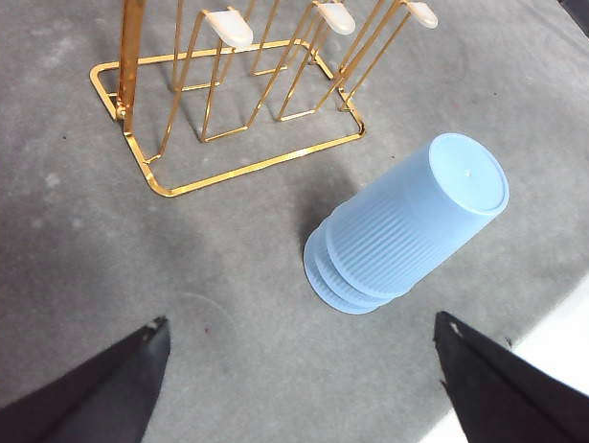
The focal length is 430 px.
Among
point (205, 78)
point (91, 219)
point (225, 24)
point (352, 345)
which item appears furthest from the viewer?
point (205, 78)

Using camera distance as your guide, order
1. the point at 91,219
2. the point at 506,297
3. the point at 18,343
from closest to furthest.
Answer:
1. the point at 18,343
2. the point at 91,219
3. the point at 506,297

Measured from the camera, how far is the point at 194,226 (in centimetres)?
33.2

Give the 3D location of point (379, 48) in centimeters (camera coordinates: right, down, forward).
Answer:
(10.3, -20.8, 52.4)

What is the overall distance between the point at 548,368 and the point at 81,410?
1.437ft

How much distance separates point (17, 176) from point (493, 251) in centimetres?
42.4

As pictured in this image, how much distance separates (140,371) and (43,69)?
0.323 m

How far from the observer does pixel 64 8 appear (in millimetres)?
374

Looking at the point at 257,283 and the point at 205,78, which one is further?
the point at 205,78

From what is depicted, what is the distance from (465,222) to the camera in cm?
24.0

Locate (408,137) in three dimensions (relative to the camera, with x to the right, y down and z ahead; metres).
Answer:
(0.125, -0.092, 0.474)

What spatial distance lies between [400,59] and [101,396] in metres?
0.527

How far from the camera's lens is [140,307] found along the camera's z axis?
292 millimetres

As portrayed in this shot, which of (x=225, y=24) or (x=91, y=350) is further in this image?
(x=91, y=350)

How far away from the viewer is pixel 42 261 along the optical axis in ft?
0.925

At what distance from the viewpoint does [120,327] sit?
0.282 m

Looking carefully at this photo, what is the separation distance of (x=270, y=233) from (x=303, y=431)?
0.147 meters

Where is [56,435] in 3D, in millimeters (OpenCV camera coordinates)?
(-41, 37, 76)

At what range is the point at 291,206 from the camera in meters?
0.375

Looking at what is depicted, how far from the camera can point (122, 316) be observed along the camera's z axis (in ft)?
0.937

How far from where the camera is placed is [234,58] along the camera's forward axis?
42.4cm

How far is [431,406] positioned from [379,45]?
1.321 feet
